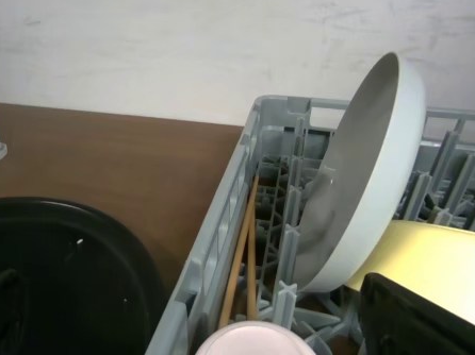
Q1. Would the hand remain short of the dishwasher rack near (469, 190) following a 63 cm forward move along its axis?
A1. no

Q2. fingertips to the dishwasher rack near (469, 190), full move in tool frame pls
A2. 305 mm right, 114 mm down, 261 mm forward

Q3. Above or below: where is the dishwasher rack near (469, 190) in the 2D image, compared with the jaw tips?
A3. above

